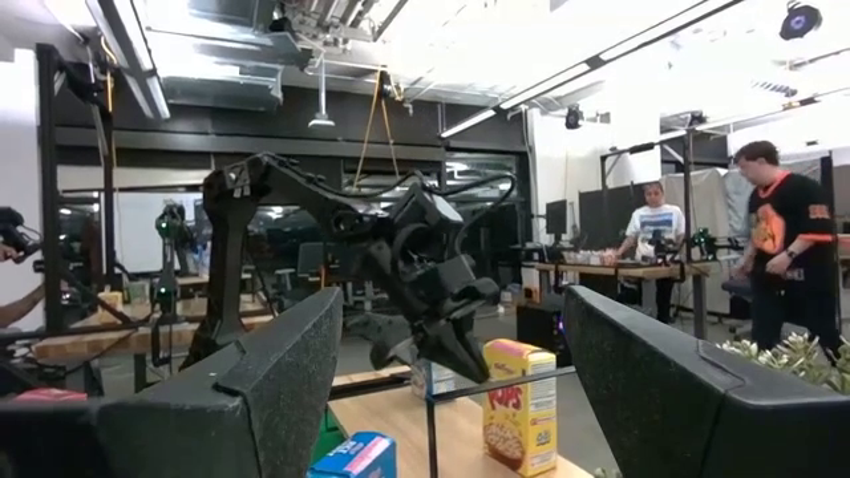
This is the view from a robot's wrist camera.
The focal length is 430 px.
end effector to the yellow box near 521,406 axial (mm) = 252
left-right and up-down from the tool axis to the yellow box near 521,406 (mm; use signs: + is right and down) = (88, 260)
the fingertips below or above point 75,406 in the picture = above
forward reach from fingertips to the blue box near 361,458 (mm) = 160
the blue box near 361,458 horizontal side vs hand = left
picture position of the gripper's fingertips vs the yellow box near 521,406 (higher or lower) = higher
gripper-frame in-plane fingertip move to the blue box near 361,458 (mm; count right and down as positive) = (-59, 228)
